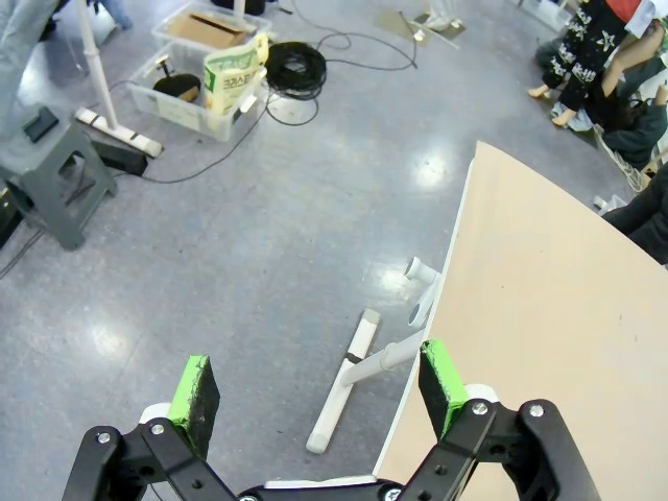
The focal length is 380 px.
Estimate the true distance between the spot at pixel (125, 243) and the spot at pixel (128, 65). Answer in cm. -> 115.8 centimetres
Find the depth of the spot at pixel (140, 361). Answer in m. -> About 1.137 metres from the camera.
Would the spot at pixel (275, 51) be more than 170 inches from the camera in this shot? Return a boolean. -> false
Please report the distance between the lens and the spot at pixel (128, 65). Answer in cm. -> The camera is 171.7 centimetres from the spot at pixel (128, 65).
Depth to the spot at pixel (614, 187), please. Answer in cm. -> About 211.8 centimetres.
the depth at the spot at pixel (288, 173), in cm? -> Looks like 154.8 centimetres.
